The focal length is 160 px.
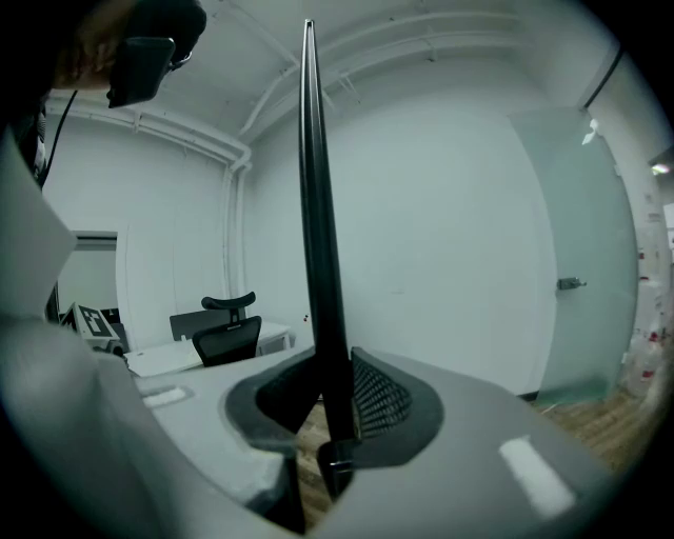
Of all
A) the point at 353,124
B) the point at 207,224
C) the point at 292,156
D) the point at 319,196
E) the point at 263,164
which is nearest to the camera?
the point at 319,196

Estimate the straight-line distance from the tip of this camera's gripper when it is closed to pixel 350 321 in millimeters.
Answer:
1335

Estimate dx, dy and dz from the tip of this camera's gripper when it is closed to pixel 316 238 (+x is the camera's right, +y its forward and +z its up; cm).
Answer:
(-0.6, -1.3, 7.1)

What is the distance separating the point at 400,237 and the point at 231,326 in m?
1.372

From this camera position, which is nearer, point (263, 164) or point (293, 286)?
point (293, 286)

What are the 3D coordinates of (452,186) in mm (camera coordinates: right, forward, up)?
(861, 973, 613)

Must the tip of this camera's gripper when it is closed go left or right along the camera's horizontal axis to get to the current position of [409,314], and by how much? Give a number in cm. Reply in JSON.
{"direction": "right", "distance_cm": 55.5}

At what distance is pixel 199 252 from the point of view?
1.419m

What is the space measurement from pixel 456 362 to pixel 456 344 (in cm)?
15.9

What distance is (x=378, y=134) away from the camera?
1204mm

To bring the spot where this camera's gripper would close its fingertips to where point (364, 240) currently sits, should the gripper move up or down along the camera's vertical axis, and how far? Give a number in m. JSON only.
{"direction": "up", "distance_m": 0.281}

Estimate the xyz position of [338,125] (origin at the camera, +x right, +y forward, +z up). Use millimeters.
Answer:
(3, 1389, 1548)

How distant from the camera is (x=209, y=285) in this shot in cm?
148.1

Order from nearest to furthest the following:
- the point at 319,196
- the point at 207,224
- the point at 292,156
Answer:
the point at 319,196 < the point at 207,224 < the point at 292,156

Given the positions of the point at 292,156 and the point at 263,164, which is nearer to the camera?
the point at 292,156

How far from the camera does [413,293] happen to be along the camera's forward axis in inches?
44.53

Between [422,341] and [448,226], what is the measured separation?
89.3 cm

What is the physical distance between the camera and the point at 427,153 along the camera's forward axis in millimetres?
1035

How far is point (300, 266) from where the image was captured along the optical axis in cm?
161.4

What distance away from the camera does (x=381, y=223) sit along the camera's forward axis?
4.046 ft

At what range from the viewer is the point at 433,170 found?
1.026 m

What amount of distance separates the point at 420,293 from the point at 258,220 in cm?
204.2

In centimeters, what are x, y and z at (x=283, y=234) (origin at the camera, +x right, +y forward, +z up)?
(-61.3, 171.8, 38.1)

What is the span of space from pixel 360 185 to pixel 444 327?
1351mm

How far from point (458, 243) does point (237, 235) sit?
2311 mm

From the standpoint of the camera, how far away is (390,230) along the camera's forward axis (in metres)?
1.204
